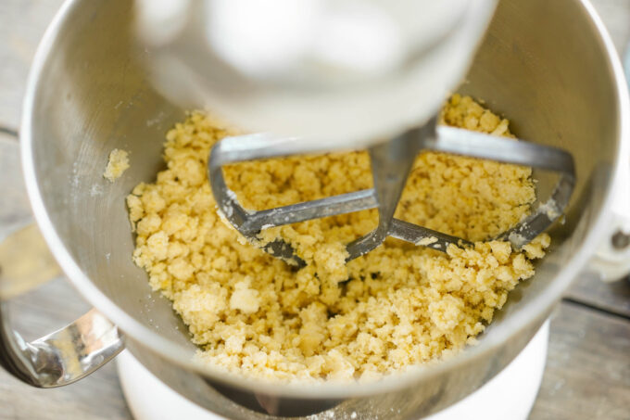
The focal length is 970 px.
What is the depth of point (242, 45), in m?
0.260
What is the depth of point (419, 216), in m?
0.418
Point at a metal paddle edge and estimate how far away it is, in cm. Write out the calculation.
Pixel: (369, 197)
Endpoints: (213, 194), (574, 180)
Apparent size = √((574 − 213)² + (194 − 180)²) = 361 px
True size ≈ 13.3 cm
Depth = focal length × true size ÷ apparent size = 970 × 13.3 ÷ 361 = 35.7 cm
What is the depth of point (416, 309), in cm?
38.8
